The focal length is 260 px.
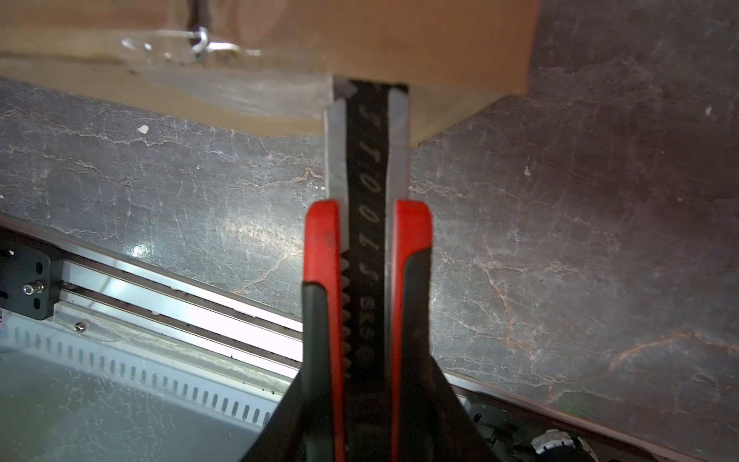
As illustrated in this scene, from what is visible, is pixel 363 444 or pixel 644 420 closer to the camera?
pixel 363 444

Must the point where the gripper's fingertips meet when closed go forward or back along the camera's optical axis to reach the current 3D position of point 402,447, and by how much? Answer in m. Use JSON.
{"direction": "back", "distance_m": 0.036}

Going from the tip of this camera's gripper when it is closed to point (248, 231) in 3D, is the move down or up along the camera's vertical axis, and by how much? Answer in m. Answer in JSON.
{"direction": "up", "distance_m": 0.044}

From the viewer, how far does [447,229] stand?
227mm

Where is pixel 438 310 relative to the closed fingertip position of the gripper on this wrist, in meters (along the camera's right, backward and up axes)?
(0.069, -0.148, -0.025)

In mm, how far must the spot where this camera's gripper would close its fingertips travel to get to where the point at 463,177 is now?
173

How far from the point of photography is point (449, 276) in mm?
235

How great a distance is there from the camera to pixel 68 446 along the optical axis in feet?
0.940

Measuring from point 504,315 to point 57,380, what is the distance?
45.8 centimetres

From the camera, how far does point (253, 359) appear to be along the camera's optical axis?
259 mm

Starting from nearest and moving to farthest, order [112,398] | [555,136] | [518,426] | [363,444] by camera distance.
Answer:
[363,444] < [555,136] < [518,426] < [112,398]

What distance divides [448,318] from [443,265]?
0.164 feet

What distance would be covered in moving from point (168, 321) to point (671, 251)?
1.537ft

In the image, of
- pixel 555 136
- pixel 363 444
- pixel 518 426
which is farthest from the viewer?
pixel 518 426

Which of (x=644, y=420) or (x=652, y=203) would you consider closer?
(x=652, y=203)

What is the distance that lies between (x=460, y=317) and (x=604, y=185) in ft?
0.517

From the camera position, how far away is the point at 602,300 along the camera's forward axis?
0.767 ft

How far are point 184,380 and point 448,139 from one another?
1.103 feet

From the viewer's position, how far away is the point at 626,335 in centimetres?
23.9

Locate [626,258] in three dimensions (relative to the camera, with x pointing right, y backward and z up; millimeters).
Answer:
(227, -225, -28)

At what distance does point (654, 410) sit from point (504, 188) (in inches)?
10.25

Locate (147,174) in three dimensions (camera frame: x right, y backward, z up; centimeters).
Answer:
(-19.1, -22.8, 4.1)

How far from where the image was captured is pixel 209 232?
23.6 centimetres

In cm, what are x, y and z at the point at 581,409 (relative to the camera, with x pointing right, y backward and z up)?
(22.4, -26.7, -17.9)

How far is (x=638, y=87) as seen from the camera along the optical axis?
20.0cm

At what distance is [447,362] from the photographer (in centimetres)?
25.2

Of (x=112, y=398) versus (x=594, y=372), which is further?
(x=112, y=398)
